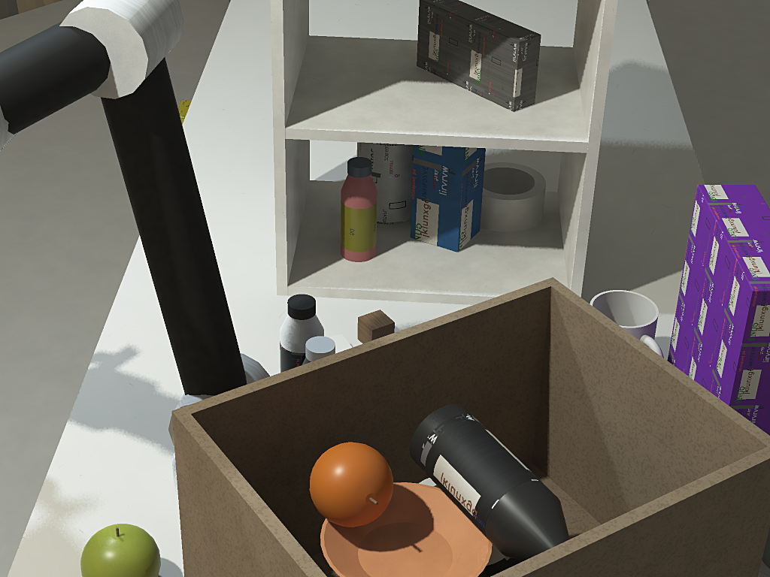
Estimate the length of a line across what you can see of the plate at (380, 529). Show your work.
Real size ≈ 13.0 cm
Edges: (322, 529), (477, 529)
Size in pixels = 477 − 322 = 155 px
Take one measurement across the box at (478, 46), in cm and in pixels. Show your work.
Real size ≈ 9.5 cm
Edges: (462, 87), (492, 14)
Size in pixels = √((492 − 462)² + (87 − 14)²) = 79 px
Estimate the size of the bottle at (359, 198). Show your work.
Real size ≈ 13.5 cm
Edges: (359, 157), (359, 261)
Size in pixels = 261 − 157 = 104 px
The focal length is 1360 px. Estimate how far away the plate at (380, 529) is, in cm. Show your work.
Distance = focal length × real size / size in pixels = 1360 × 13.0 / 155 = 114.1 cm
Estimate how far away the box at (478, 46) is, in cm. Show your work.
Distance = focal length × real size / size in pixels = 1360 × 9.5 / 79 = 163.5 cm
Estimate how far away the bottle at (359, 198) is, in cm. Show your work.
Distance = focal length × real size / size in pixels = 1360 × 13.5 / 104 = 176.5 cm
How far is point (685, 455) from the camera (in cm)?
118.6
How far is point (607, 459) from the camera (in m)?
1.288
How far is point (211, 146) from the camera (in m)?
1.989
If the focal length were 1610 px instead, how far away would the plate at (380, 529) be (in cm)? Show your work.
Distance = focal length × real size / size in pixels = 1610 × 13.0 / 155 = 135.0 cm
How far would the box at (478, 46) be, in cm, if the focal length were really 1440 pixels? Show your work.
Distance = focal length × real size / size in pixels = 1440 × 9.5 / 79 = 173.2 cm
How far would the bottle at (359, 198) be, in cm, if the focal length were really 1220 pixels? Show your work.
Distance = focal length × real size / size in pixels = 1220 × 13.5 / 104 = 158.4 cm
